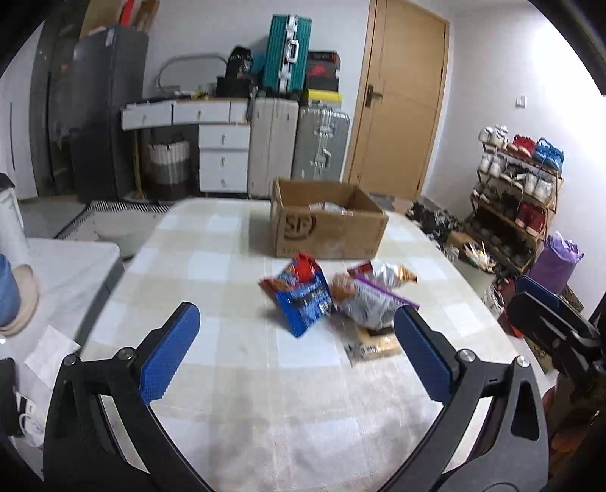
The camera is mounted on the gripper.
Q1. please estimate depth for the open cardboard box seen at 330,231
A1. approx. 0.454 m

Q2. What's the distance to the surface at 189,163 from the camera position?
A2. approx. 1.928 m

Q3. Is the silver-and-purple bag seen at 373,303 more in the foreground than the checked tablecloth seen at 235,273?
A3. yes

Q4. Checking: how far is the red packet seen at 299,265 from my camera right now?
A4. approx. 0.369 m

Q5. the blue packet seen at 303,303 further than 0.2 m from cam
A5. yes

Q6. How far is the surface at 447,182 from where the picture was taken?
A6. approx. 2.563 m

